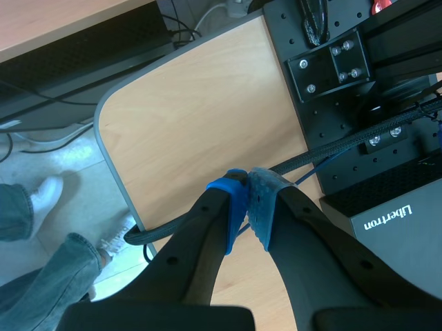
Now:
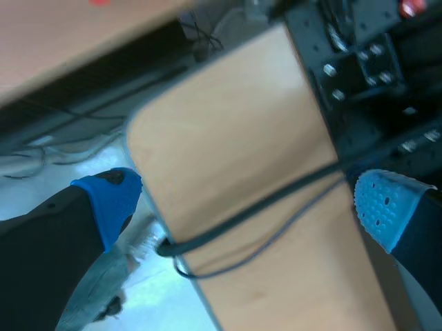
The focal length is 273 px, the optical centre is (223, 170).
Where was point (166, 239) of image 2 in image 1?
[136, 227]
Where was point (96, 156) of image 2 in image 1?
[68, 146]
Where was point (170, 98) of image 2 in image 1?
[145, 82]
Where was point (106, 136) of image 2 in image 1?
[80, 125]
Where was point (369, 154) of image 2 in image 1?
[337, 146]
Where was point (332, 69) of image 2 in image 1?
[306, 63]
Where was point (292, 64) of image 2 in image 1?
[268, 56]
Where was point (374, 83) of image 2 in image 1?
[344, 78]
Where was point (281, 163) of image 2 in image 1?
[254, 153]
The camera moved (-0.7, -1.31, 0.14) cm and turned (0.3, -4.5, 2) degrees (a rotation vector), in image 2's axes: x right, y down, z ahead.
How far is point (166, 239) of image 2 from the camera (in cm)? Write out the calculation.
Match in image 1: (136, 227)
Lens distortion: small
With the camera's turn undone = (136, 227) rotated by (-0.3, 4.5, -2) degrees = (161, 230)
Parallax in y = 230 - 239 = -9 px, too small to triangulate
Depth by eye: about 37.2 cm
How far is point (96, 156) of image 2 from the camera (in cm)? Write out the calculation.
Match in image 1: (68, 146)
Lens distortion: small
With the camera's turn undone = (68, 146) rotated by (-0.3, 4.5, -2) degrees = (95, 153)
Parallax in y = 153 - 156 = -3 px, too small to triangulate
Depth by eye: about 104.1 cm
